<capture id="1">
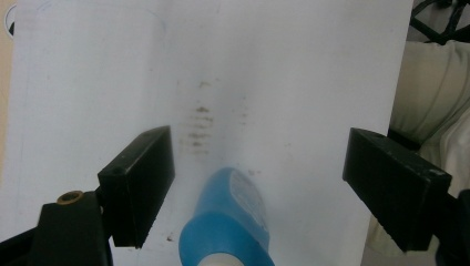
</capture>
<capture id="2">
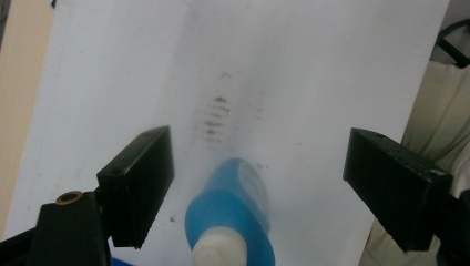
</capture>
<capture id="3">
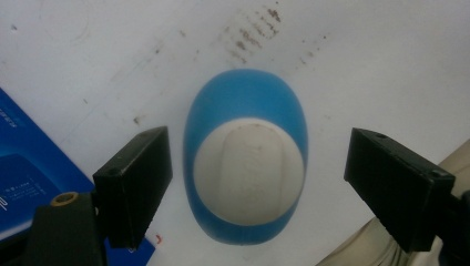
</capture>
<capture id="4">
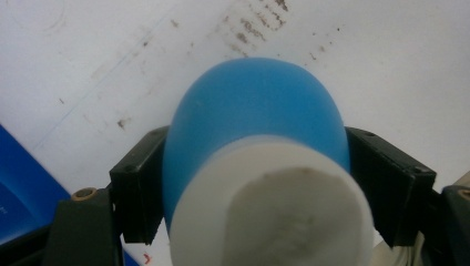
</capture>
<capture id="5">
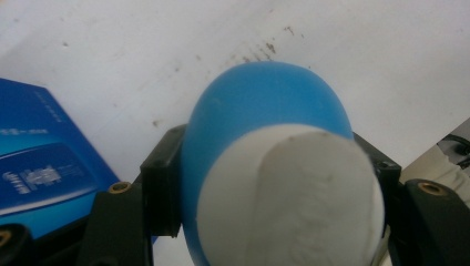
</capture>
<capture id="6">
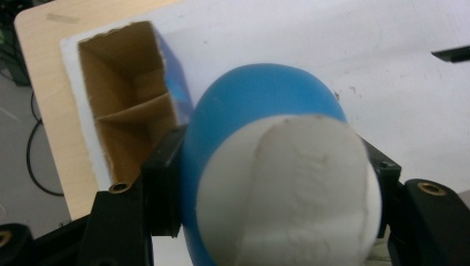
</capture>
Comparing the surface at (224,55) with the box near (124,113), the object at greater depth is the surface at (224,55).
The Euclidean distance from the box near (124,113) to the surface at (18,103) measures 1246 mm.
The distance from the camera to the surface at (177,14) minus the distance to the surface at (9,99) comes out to -691 mm.
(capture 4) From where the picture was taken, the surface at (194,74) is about 217 mm away.
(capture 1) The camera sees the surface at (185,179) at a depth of 319 mm.
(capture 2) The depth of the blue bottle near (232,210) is 162 mm.
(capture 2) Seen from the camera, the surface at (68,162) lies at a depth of 347 mm.
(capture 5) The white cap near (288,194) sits 57 mm from the camera.
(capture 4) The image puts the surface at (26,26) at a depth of 210 mm.
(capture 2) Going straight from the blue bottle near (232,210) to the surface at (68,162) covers 304 mm.
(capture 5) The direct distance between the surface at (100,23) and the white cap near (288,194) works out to 350 mm.
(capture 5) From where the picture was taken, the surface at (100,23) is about 309 mm away.
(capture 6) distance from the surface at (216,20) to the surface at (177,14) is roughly 76 mm
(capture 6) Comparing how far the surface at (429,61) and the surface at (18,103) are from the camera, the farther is the surface at (18,103).
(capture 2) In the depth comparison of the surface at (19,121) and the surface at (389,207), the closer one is the surface at (389,207).
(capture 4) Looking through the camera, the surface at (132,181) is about 70 mm away.
